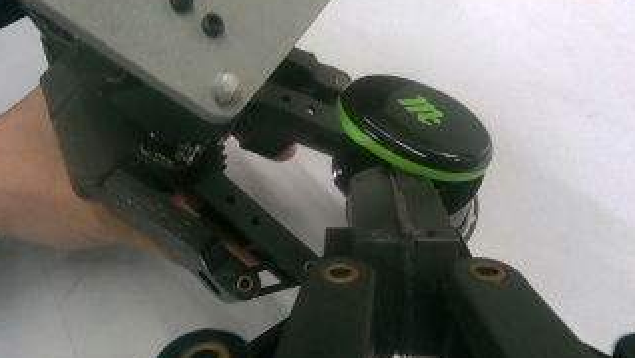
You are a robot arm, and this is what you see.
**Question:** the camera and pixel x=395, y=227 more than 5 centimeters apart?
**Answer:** Yes

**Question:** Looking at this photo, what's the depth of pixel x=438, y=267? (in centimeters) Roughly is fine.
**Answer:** 8 centimeters

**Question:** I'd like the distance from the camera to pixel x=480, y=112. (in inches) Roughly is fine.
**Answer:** 10 inches

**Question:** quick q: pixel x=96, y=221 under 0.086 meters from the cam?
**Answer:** No

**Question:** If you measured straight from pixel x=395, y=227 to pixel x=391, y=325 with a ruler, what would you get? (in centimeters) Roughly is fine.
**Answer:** 2 centimeters

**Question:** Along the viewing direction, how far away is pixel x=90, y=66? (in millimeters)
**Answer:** 124 millimeters

